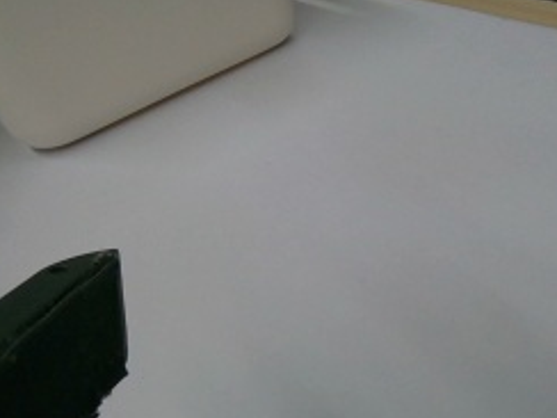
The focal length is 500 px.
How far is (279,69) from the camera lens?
39.3cm

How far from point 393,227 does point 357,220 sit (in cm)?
1.9

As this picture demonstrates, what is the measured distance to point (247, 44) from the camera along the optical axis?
1.319 feet

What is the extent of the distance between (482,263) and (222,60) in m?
0.268

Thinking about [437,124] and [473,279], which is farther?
[437,124]

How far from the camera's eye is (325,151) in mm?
296

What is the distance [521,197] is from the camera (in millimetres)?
230

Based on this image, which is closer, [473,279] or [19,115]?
[473,279]

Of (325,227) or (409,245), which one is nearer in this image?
(409,245)

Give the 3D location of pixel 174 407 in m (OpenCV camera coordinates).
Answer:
(-0.040, 0.077, 0.193)

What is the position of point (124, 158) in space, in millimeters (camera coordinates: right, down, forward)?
(-103, -33, 343)

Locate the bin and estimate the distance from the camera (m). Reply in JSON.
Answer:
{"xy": [117, 33], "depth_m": 0.344}

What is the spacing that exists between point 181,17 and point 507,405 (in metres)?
0.322

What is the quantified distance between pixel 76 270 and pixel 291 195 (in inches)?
7.77

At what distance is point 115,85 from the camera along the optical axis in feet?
1.178

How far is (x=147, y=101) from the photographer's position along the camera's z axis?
0.379 meters

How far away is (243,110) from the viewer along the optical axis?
357 mm

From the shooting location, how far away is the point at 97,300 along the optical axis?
3.14 inches
